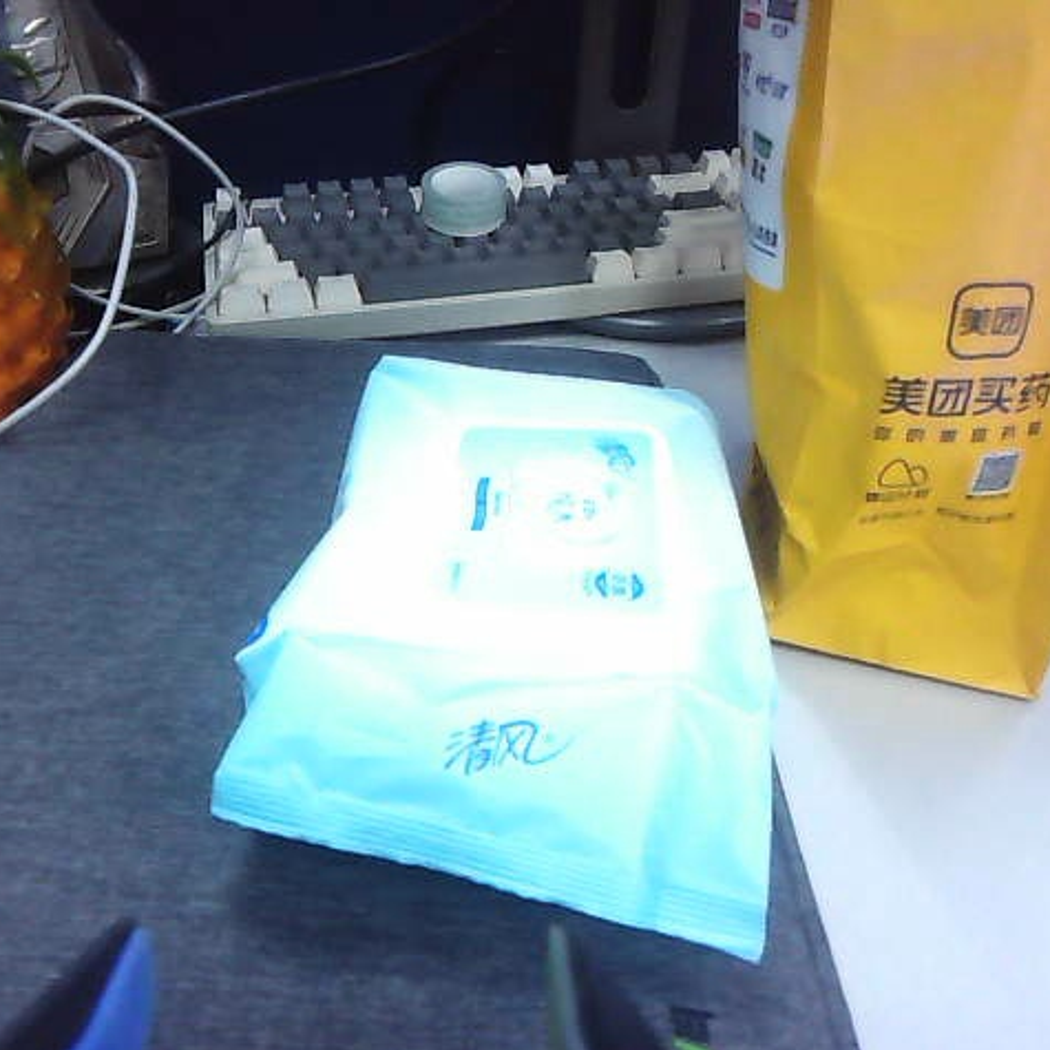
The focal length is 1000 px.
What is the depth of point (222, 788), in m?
0.210
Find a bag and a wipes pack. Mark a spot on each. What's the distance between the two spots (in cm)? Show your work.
Bag: at (938, 149), depth: about 24.0 cm
Wipes pack: at (509, 673), depth: about 22.3 cm
Difference in the image plane: about 16.0 cm
Depth difference = 24.0 - 22.3 = 1.7 cm
Straight-line distance = sqrt(difference in the image plane^2 + depth difference^2) = sqrt(16.0^2 + 1.7^2) = 16.1 cm
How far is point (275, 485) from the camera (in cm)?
37.5
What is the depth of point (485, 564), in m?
0.255
